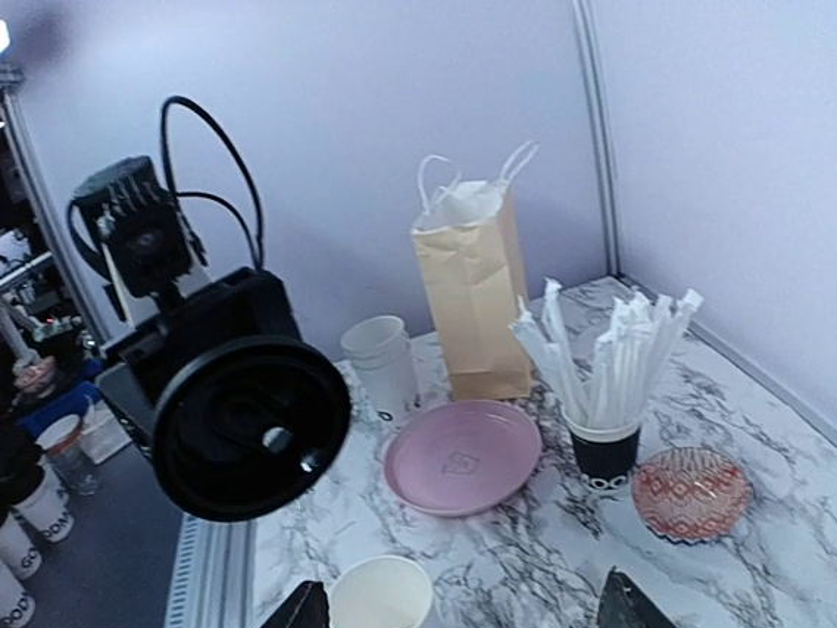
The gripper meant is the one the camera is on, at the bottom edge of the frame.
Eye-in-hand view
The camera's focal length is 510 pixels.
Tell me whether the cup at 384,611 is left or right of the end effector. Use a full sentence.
Horizontally, the cup at 384,611 is offset from the gripper to the left.
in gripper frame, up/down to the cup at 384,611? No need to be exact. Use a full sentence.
Looking through the wrist camera, the vertical separation between the gripper's forward line and the cup at 384,611 is 26 cm down.
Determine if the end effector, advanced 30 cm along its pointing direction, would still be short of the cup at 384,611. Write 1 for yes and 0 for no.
0
